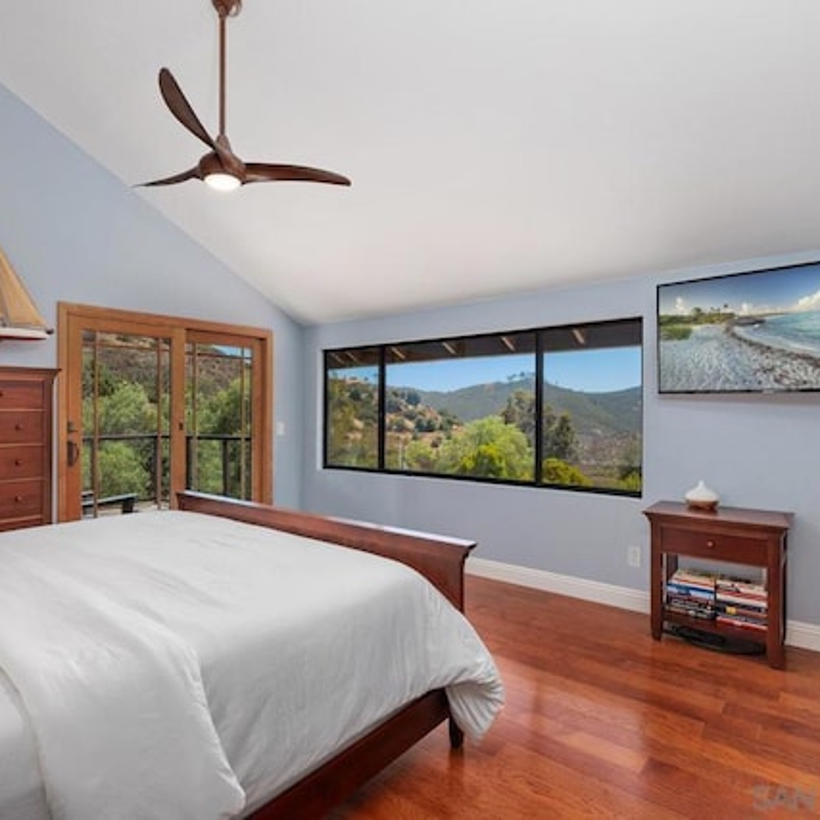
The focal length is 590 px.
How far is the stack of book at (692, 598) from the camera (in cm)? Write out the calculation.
Edge pixels: (665, 587), (720, 587)
True size ≈ 28.8 cm
Apparent size = 720 - 665 = 55 px
Distance = focal length · true size / apparent size = 590 · 28.8 / 55 = 308.9 cm
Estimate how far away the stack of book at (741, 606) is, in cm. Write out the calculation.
Edge pixels: (714, 603), (767, 603)
True size ≈ 26.6 cm
Apparent size = 767 - 714 = 53 px
Distance = focal length · true size / apparent size = 590 · 26.6 / 53 = 296.1 cm
